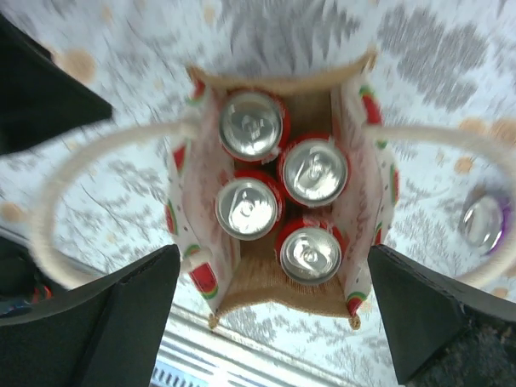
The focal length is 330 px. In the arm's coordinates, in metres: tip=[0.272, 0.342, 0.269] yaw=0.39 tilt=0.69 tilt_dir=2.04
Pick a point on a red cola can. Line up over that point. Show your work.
Red cola can: at (250, 203)
Where the gripper would land: (286, 197)
Error right in the image ~ -0.031 m
Error up in the image ~ -0.004 m
Image right, in the arm's axes = (cos(yaw), sin(yaw)) = (cos(0.39), sin(0.39)) = (0.925, 0.380)
Image up, in the arm's axes = (-sin(yaw), cos(yaw)) = (-0.380, 0.925)
Move = error right * image right + error up * image up = -0.031 * (0.925, 0.380) + (-0.004) * (-0.380, 0.925) = (-0.027, -0.015) m
New position = tip + move = (0.272, 0.342) + (-0.027, -0.015) = (0.245, 0.327) m
Distance to move = sqrt((-0.027)**2 + (-0.015)**2) = 0.031 m
Lined up already (within 0.02 m)? 0.031 >= 0.02, so no
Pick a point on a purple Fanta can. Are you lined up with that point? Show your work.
Purple Fanta can: at (487, 220)
Where the gripper would land: (286, 197)
Error right in the image ~ 0.212 m
Error up in the image ~ -0.034 m
Image right, in the arm's axes = (cos(yaw), sin(yaw)) = (cos(0.39), sin(0.39)) = (0.925, 0.380)
Image up, in the arm's axes = (-sin(yaw), cos(yaw)) = (-0.380, 0.925)
Move = error right * image right + error up * image up = 0.212 * (0.925, 0.380) + (-0.034) * (-0.380, 0.925) = (0.209, 0.049) m
New position = tip + move = (0.272, 0.342) + (0.209, 0.049) = (0.481, 0.391) m
Distance to move = sqrt(0.209**2 + 0.049**2) = 0.215 m
Lined up (within 0.02 m)? 0.215 >= 0.02, so no
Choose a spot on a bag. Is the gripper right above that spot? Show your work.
Bag: at (237, 274)
Where the gripper would land: (286, 197)
Error right in the image ~ -0.052 m
Error up in the image ~ -0.085 m
Image right, in the arm's axes = (cos(yaw), sin(yaw)) = (cos(0.39), sin(0.39)) = (0.925, 0.380)
Image up, in the arm's axes = (-sin(yaw), cos(yaw)) = (-0.380, 0.925)
Move = error right * image right + error up * image up = -0.052 * (0.925, 0.380) + (-0.085) * (-0.380, 0.925) = (-0.016, -0.098) m
New position = tip + move = (0.272, 0.342) + (-0.016, -0.098) = (0.256, 0.244) m
Distance to move = sqrt((-0.016)**2 + (-0.098)**2) = 0.099 m
Lined up (within 0.02 m)? 0.099 >= 0.02, so no
